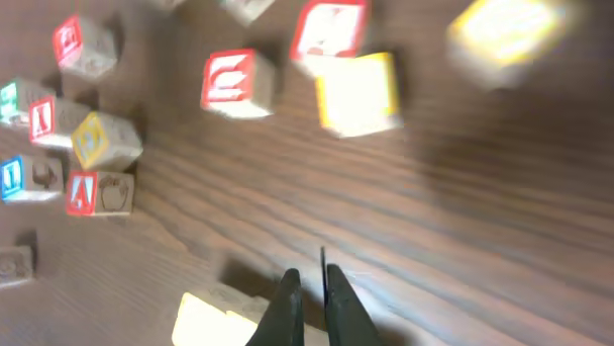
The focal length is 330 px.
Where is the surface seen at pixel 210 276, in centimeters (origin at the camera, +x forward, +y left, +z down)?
(21.3, 6.3, 6.8)

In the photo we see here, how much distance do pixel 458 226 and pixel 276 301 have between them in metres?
0.119

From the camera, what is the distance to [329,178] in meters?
0.188

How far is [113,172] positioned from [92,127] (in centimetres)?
3.4

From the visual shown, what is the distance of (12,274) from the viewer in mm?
271

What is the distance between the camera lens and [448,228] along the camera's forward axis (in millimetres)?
162

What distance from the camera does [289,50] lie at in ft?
0.674

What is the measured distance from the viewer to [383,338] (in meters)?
0.168

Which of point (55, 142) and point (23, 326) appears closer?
point (55, 142)

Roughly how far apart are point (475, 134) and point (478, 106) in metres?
0.014

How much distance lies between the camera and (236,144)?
21.4cm

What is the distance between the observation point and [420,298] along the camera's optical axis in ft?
0.536

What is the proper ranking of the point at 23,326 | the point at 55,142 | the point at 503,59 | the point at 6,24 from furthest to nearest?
the point at 6,24, the point at 23,326, the point at 55,142, the point at 503,59

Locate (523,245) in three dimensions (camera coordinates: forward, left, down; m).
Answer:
(0.149, -0.099, 0.033)

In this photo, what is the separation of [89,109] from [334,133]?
8.63 inches

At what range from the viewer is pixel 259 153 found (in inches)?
8.15

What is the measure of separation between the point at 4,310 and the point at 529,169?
0.427 metres

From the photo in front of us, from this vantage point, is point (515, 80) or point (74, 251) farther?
point (74, 251)

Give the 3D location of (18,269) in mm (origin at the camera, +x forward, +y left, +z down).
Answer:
(276, 248, 83)

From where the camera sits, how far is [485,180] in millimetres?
158

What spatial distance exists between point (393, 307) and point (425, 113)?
0.101 metres

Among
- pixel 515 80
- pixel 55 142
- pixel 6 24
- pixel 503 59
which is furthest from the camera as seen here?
pixel 6 24

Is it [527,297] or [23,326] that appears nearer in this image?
[527,297]
